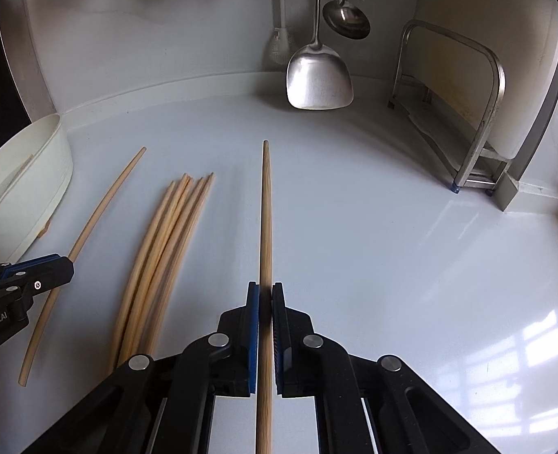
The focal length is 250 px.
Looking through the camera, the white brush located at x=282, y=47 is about 30.6 centimetres away.
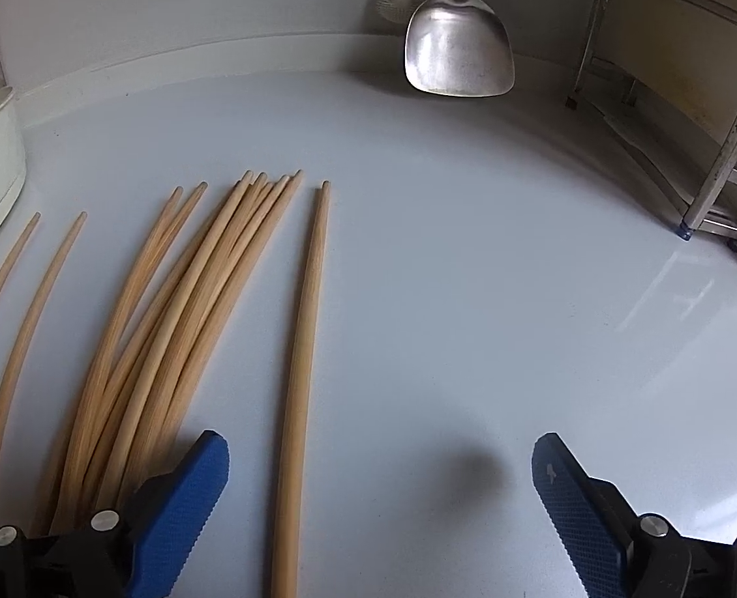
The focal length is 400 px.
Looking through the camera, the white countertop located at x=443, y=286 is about 16.4 centimetres away.
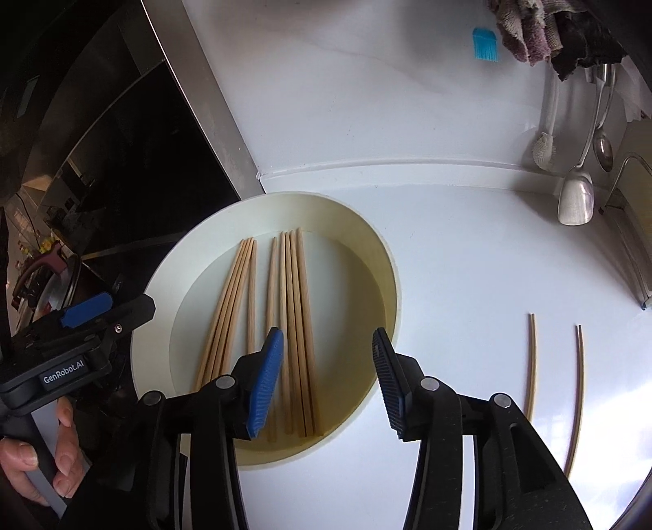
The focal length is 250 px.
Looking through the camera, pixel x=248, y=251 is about 30.2 centimetres away.
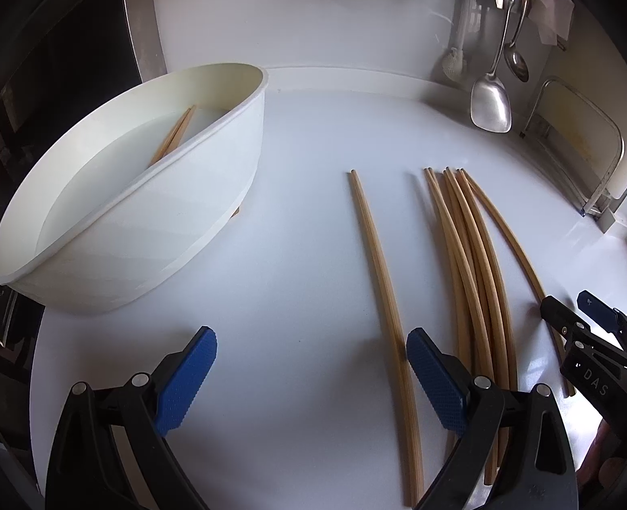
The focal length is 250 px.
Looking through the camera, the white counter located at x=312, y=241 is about 15.6 centimetres away.
